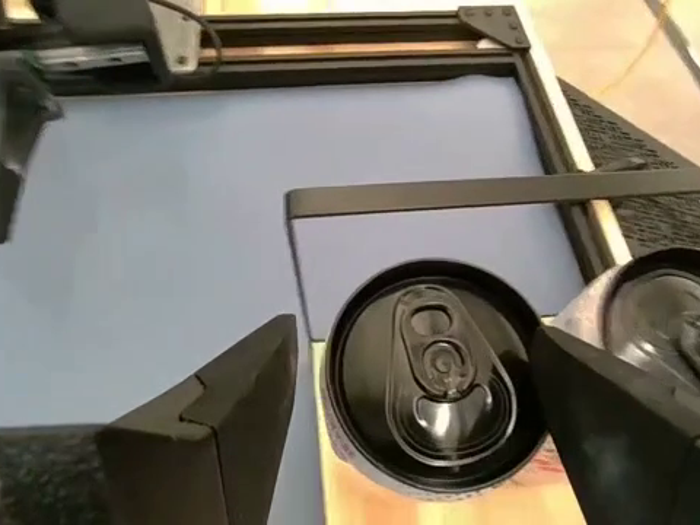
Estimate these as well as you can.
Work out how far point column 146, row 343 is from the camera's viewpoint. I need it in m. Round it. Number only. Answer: 0.32
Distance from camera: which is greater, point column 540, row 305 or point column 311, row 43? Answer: point column 311, row 43
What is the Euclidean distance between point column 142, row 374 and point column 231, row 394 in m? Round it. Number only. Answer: 0.27
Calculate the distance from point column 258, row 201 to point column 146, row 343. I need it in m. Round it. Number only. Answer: 0.13
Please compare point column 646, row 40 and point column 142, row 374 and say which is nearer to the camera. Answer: point column 142, row 374
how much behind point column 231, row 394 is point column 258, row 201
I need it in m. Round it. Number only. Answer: 0.30
